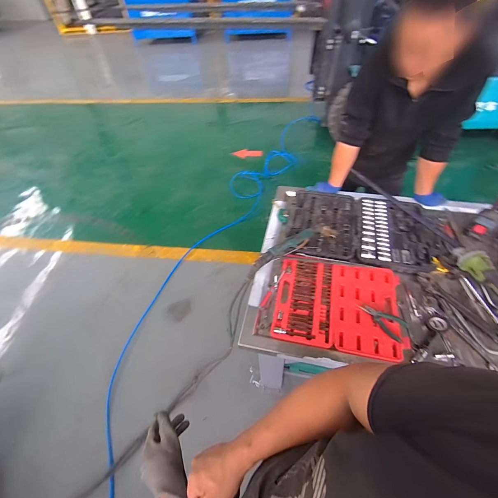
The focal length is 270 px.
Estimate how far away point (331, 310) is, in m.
0.836
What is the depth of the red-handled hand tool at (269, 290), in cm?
92.1
